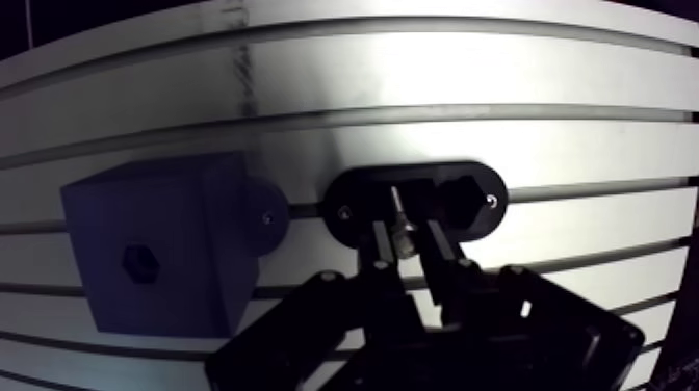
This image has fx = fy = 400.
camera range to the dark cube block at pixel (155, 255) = 0.156 m
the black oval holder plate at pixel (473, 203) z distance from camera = 0.205 m
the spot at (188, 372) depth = 0.254 m
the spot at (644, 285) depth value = 0.237 m
